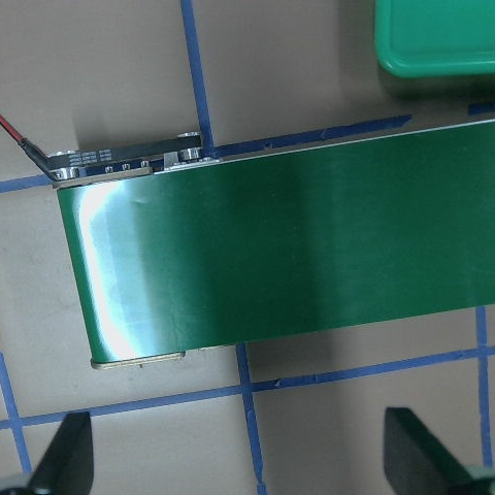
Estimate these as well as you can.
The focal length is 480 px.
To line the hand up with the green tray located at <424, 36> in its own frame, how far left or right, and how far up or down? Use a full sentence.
The alignment correction needed for the green tray located at <424, 36> in the tool frame is 18.5 cm right and 21.4 cm up.
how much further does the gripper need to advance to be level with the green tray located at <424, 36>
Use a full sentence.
Depth-wise, along the approach, the green tray located at <424, 36> lies in front of the fingers by 28.6 cm.
